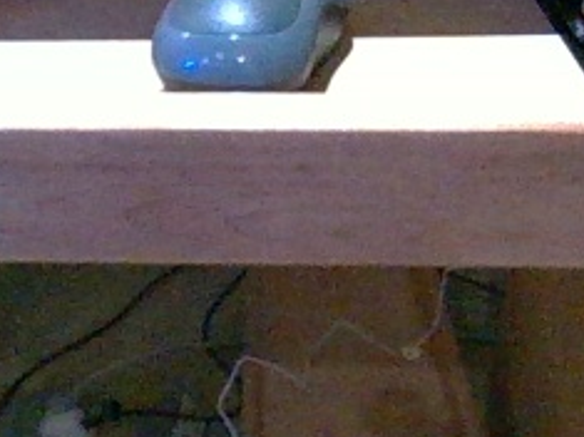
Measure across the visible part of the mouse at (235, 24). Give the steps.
True size ~ 6.2 cm
Opposite edges: (158, 23), (342, 27)
Size in the image = sqrt((342 - 158)**2 + (27 - 23)**2) = 184 px
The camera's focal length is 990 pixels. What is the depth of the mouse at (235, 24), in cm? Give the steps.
Distance from the camera = focal length * true size / size in the image = 990 * 6.2 / 184 = 33.4 cm
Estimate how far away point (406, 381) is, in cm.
122.9
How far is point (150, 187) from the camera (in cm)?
27.1
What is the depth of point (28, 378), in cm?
139.7
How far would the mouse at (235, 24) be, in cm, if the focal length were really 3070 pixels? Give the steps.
Distance from the camera = focal length * true size / size in the image = 3070 * 6.2 / 184 = 103.4 cm
